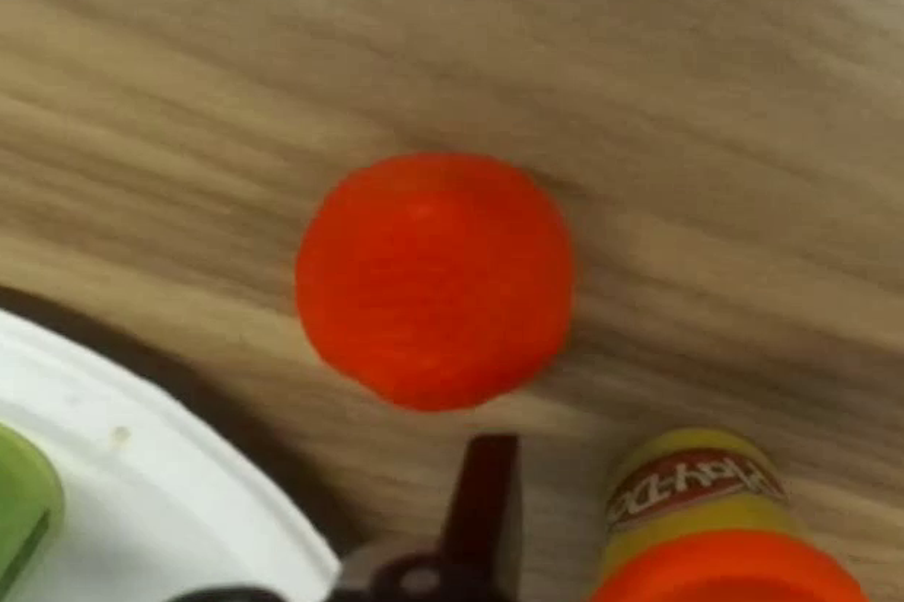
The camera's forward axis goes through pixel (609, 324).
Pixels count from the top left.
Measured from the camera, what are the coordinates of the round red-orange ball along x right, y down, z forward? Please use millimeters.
-25, -7, 156

